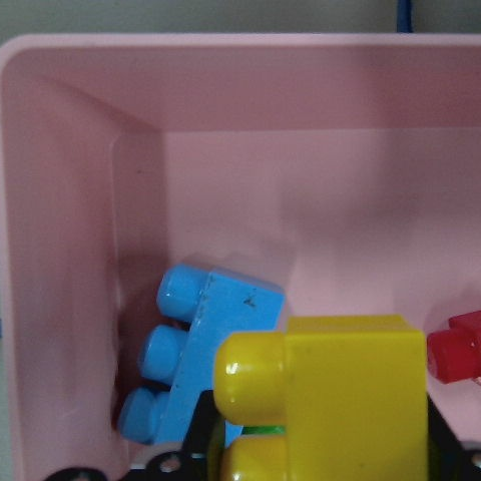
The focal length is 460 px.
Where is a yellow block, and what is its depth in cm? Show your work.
Pixel: (342, 380)
Edges: (215, 398), (425, 398)
Size in pixels = 425 − 215 = 210 px
True size ≈ 6.1 cm
Distance from the camera = focal length × true size ÷ size in pixels = 460 × 6.1 ÷ 210 = 13.4 cm
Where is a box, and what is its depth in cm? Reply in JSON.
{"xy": [413, 175], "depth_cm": 24.7}
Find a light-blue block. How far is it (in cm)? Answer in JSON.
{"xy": [221, 301], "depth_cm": 20.9}
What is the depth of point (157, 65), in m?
0.151
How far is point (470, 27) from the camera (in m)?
0.246
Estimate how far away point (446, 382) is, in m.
0.231
